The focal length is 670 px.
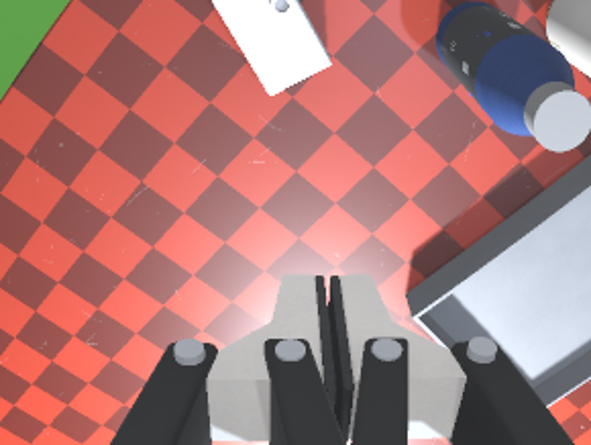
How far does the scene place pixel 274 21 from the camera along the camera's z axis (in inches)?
14.63

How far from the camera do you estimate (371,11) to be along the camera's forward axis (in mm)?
398

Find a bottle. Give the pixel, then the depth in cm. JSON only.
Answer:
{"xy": [514, 76], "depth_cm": 30.3}

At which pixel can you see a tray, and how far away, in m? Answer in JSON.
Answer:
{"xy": [569, 276], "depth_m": 0.504}

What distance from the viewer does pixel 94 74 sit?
409mm

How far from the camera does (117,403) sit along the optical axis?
1.816ft

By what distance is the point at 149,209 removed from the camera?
46.0cm

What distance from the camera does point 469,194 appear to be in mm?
466

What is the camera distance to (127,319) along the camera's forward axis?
50.8cm
